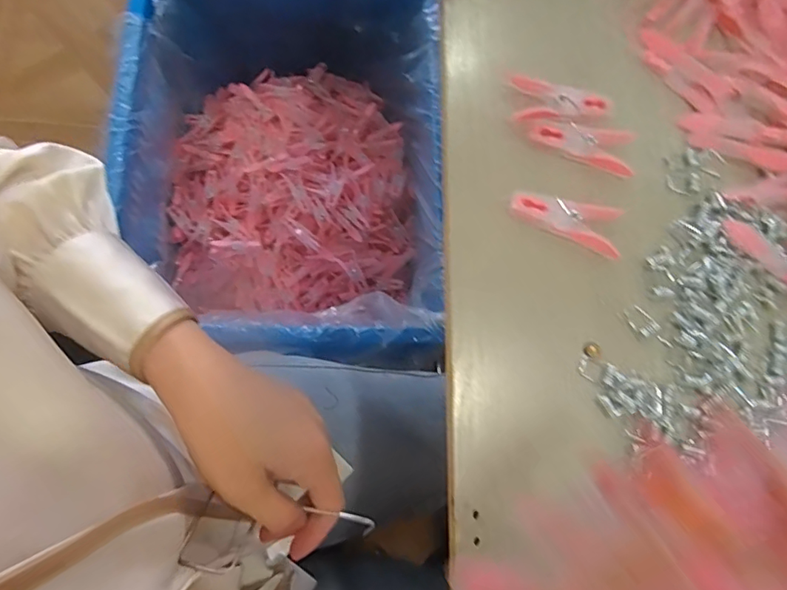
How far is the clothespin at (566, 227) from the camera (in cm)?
34.2
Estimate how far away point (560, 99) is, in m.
0.357
